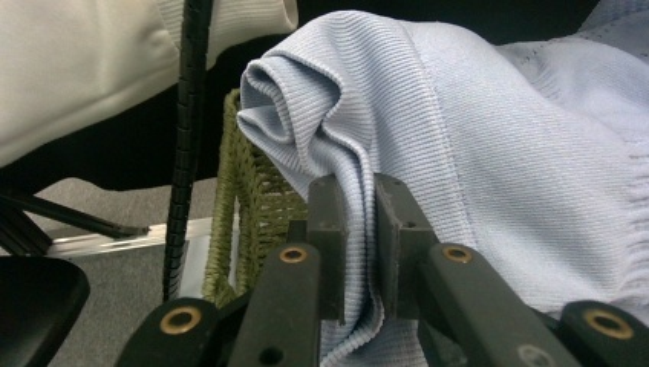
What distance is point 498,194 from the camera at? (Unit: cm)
~13.1 cm
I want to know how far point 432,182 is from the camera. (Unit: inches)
~4.7 in
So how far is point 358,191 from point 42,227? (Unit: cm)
~157.0 cm
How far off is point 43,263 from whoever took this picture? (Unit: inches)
~9.8 in
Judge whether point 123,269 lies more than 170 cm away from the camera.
no
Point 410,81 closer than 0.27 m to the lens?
yes
